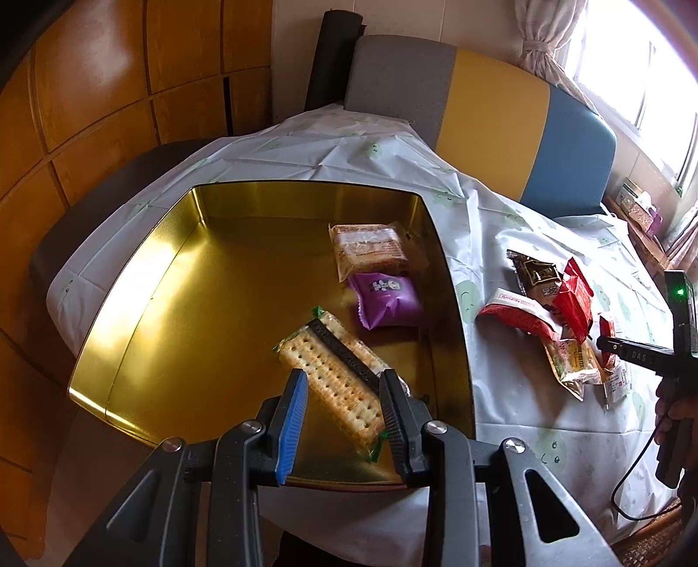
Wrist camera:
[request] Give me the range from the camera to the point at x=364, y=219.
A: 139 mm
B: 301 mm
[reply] B
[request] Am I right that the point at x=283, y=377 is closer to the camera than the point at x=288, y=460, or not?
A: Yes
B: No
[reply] B
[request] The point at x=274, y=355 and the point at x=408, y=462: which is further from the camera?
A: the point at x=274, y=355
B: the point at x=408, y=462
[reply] A
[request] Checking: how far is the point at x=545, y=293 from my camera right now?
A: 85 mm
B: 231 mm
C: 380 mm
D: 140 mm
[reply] B
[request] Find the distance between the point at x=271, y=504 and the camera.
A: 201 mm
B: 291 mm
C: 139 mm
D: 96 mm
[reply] C
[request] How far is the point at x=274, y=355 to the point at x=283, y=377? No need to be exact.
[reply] 20 mm
